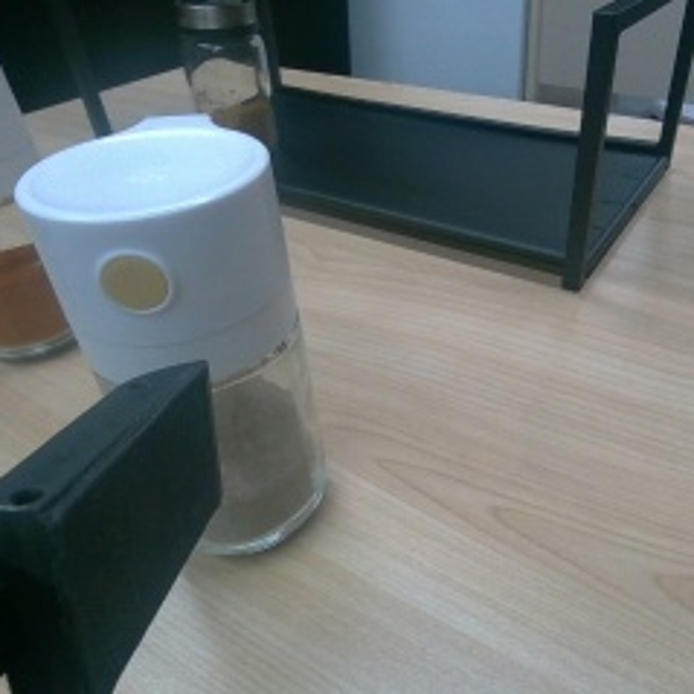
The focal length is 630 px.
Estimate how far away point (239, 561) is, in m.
0.220
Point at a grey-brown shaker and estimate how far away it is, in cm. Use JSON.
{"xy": [187, 317], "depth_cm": 14.9}
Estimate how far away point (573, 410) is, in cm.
27.5
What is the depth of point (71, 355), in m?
0.322
